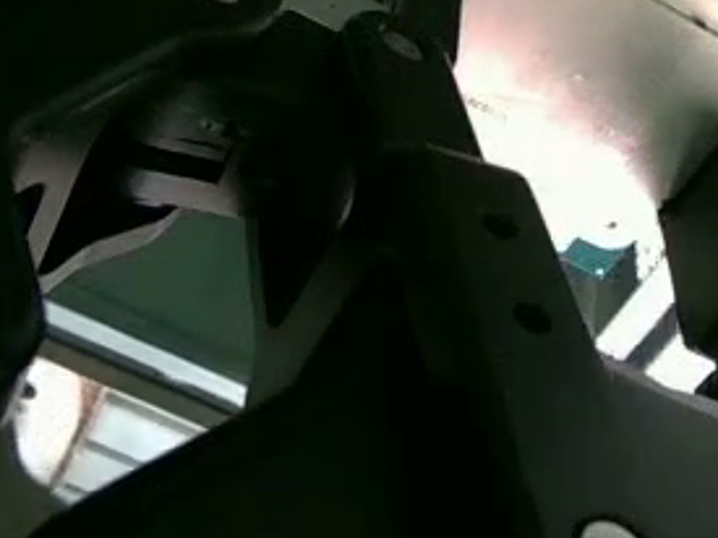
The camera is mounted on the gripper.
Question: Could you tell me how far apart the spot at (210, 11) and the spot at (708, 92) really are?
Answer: I'd say 7.3 centimetres.

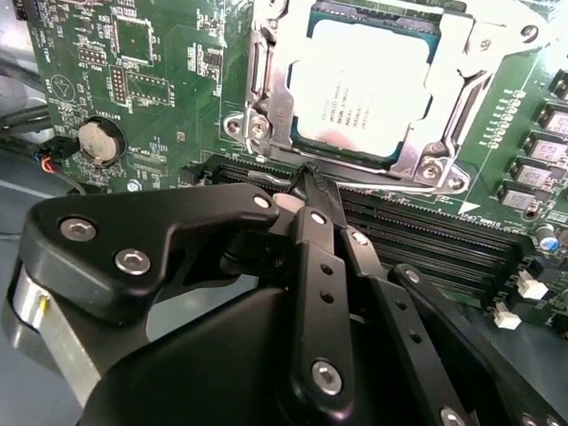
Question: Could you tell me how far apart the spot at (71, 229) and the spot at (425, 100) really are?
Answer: I'd say 11.6 centimetres.

